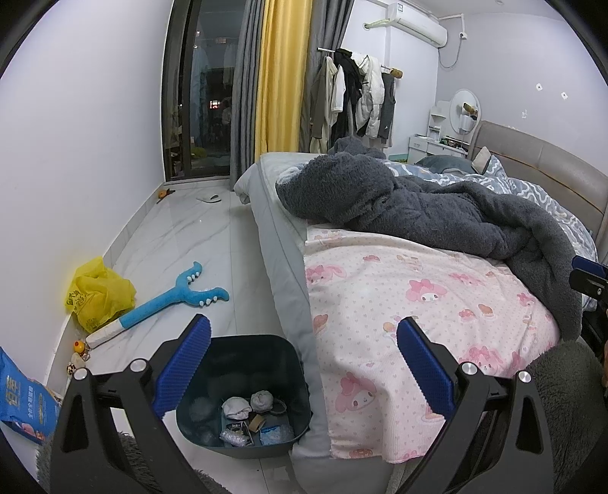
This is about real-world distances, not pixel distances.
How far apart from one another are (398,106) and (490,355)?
8.856ft

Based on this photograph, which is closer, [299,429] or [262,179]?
[299,429]

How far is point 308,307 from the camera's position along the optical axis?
0.38 metres

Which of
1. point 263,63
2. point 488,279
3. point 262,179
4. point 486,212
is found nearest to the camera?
point 488,279

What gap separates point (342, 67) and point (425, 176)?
1.36 meters

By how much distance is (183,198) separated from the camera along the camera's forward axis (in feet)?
5.93

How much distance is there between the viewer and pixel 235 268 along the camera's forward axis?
1.07m

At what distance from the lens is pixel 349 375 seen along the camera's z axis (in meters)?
0.23

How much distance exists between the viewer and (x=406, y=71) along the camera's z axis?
185.7 centimetres

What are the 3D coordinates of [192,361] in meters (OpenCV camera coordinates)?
(-0.048, 0.048, 0.085)

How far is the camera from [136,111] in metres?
1.14

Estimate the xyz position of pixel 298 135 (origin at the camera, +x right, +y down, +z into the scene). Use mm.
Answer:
(-36, -1044, 1915)

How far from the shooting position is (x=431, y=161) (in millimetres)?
1497

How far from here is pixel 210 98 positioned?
1.85m

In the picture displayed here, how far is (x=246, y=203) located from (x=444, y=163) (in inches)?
57.79

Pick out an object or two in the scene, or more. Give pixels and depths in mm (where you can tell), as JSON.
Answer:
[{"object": "blue snack packet", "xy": [22, 398]}, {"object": "rack", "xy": [326, 50]}, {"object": "dark teal bin", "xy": [265, 353], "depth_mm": 459}, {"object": "crumpled yellow plastic bag", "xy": [97, 294]}, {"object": "blue toy back-scratcher", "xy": [159, 304], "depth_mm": 780}, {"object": "dark grey fleece blanket", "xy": [418, 205], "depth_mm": 490}]

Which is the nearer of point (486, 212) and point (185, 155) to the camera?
point (486, 212)

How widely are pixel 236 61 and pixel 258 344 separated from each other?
204.5 cm
